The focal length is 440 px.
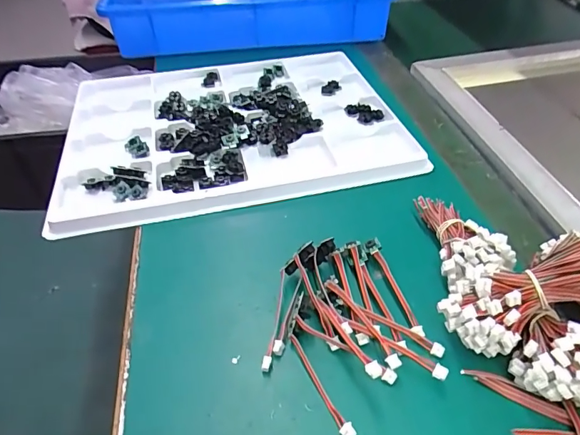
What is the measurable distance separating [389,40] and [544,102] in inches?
9.99

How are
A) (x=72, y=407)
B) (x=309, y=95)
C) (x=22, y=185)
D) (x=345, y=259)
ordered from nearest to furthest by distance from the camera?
(x=345, y=259)
(x=309, y=95)
(x=72, y=407)
(x=22, y=185)

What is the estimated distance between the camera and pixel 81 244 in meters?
0.69

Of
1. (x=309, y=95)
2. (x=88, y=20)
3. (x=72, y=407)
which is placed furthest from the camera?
(x=88, y=20)

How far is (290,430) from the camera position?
0.861 feet

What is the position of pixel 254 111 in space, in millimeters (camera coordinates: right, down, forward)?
(-41, -123, 511)

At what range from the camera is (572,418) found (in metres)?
0.25

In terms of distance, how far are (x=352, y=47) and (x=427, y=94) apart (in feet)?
0.70

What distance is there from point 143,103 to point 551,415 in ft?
1.69

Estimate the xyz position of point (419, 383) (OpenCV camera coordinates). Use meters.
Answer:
(0.084, 0.107, 0.281)

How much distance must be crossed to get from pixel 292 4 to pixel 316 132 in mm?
262

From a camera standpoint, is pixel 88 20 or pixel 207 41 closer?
pixel 207 41

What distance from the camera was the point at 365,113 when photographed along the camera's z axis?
1.706 ft

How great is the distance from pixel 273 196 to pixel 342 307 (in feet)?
0.48

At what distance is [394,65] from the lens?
64.0 cm

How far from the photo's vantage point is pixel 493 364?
27.9cm

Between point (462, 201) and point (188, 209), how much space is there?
0.830 feet

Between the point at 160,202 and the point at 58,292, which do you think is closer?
the point at 160,202

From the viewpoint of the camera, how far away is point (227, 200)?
40.7 cm

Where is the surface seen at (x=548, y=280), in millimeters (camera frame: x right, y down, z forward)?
(160, 39, 267)

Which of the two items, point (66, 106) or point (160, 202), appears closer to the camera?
point (160, 202)

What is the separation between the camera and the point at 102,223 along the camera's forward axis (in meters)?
0.39

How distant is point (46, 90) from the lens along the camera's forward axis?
1026 mm
